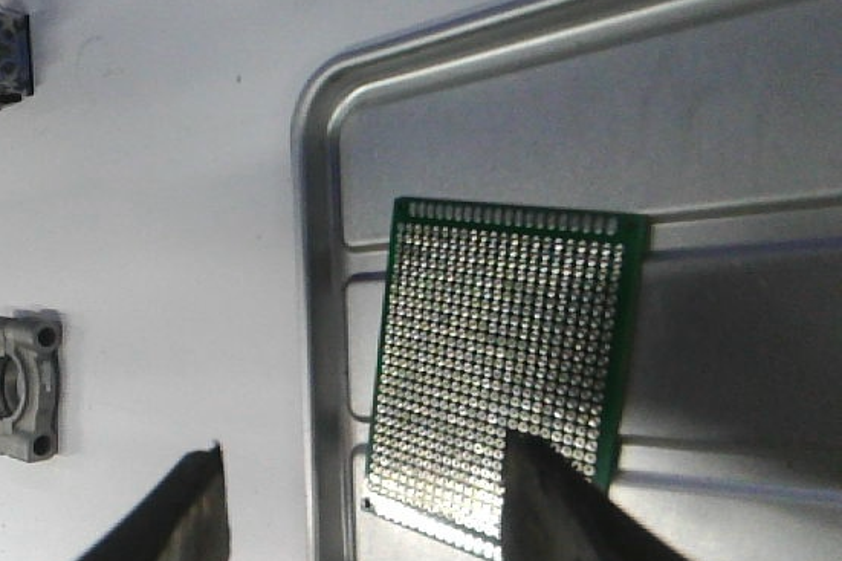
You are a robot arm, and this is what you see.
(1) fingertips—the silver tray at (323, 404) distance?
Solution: Roughly 3.5 inches.
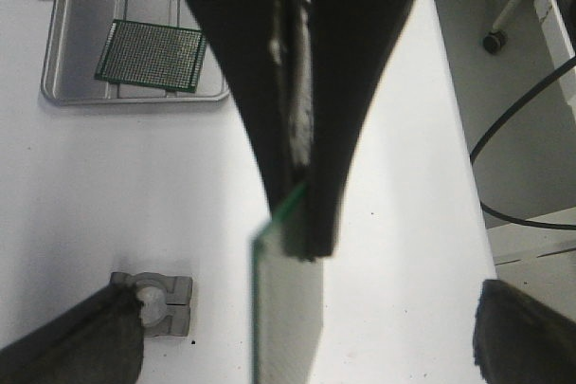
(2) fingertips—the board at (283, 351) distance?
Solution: Roughly 0.5 inches.
